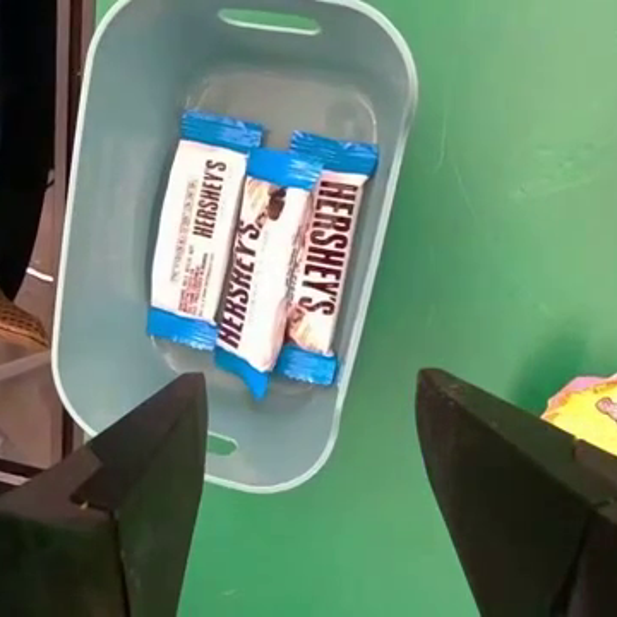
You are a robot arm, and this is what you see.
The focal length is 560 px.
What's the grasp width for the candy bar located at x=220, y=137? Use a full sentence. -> For the candy bar located at x=220, y=137, the width is 3.1 cm.
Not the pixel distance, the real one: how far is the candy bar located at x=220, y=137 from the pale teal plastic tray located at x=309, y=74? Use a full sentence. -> Measured point to point, the candy bar located at x=220, y=137 and the pale teal plastic tray located at x=309, y=74 are 4.1 cm apart.
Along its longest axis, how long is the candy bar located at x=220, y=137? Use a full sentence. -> A ruler laid along the candy bar located at x=220, y=137 would read about 9.4 cm.
